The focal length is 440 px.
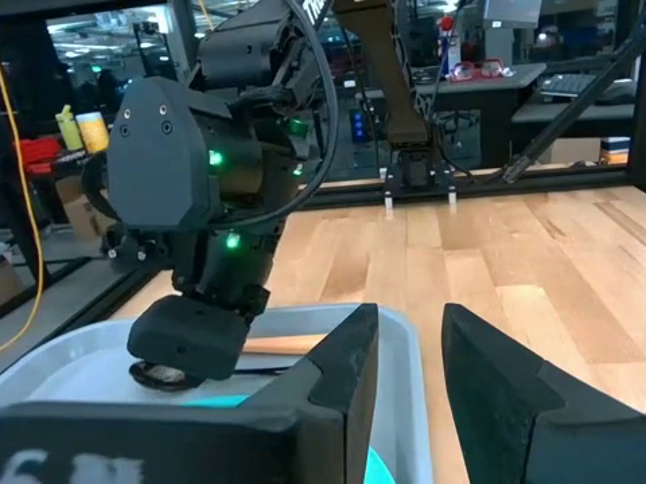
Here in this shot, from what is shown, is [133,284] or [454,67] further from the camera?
[454,67]

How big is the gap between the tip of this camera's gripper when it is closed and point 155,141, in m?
0.187

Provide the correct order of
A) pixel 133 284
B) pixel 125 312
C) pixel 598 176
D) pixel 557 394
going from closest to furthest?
pixel 557 394
pixel 125 312
pixel 133 284
pixel 598 176

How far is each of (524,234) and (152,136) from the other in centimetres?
50.9

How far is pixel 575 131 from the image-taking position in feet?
3.338

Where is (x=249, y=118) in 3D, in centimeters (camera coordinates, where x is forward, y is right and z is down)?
(27.1, -4.4, -7.5)

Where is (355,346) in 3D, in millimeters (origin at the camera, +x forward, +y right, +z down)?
(78, 6, 19)

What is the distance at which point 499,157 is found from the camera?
1.162 metres

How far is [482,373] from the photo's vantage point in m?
0.073

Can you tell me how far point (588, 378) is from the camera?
0.318 meters

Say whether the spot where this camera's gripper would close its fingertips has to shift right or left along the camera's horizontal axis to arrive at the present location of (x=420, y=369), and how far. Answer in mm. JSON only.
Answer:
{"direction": "right", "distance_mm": 55}

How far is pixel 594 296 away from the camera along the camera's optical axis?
0.419 metres

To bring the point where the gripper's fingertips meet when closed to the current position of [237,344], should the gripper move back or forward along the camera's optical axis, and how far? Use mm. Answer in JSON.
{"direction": "forward", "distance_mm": 168}

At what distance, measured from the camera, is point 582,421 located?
0.050 m

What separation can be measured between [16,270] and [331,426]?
3.973m

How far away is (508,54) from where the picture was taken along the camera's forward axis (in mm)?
1260

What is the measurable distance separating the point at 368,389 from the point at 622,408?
0.132 ft

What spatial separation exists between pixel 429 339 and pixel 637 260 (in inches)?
11.20

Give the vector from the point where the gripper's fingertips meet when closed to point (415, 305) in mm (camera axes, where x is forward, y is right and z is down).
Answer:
(352, 78, 49)

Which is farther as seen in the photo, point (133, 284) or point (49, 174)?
point (49, 174)

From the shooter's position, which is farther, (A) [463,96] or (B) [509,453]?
(A) [463,96]

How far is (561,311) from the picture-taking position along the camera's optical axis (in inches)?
15.91

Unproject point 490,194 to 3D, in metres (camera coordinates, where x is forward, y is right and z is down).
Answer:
(0.755, 0.301, -0.086)

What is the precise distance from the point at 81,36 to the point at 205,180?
4282mm

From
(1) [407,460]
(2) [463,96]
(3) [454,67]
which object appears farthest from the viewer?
(3) [454,67]

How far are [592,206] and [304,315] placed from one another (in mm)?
506

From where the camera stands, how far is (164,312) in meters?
0.280
